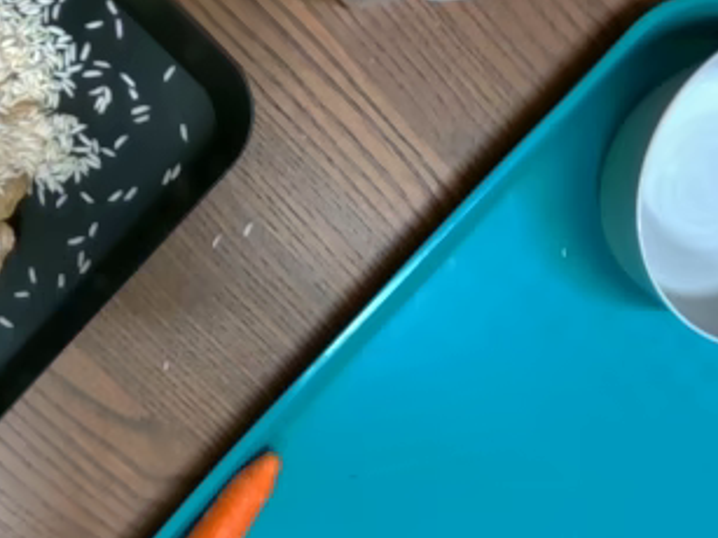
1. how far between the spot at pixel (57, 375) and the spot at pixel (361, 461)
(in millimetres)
138
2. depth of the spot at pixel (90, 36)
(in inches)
11.0
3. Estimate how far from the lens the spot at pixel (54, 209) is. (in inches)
11.2
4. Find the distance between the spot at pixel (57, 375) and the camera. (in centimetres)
29.9
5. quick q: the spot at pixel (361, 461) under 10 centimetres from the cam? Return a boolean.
false
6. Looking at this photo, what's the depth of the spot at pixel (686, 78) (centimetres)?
30.9
